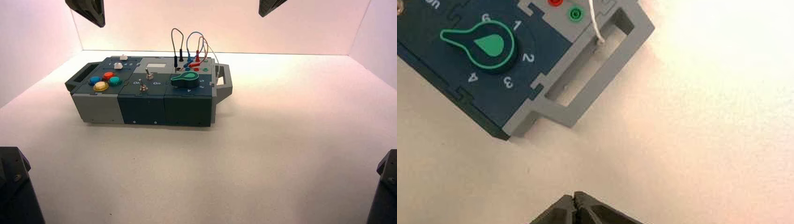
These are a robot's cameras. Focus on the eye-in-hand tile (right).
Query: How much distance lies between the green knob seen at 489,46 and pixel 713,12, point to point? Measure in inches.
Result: 10.4 in
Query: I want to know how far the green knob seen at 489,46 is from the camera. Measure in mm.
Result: 290 mm
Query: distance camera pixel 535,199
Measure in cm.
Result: 38.2 cm
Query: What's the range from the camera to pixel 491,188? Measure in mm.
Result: 379 mm
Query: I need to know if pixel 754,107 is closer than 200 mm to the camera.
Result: No
